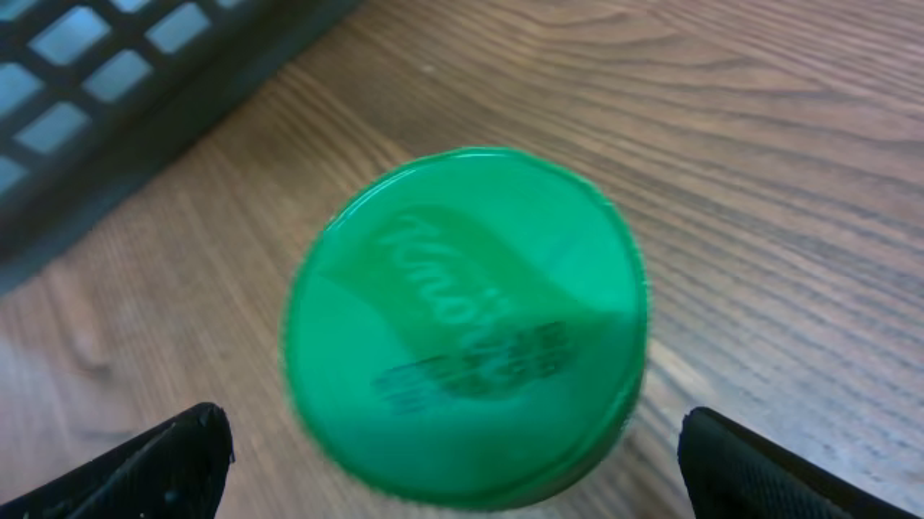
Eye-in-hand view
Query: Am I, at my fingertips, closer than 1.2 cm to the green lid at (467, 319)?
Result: nope
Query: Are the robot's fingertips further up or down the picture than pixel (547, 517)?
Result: up
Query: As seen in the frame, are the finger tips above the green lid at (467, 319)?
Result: nope
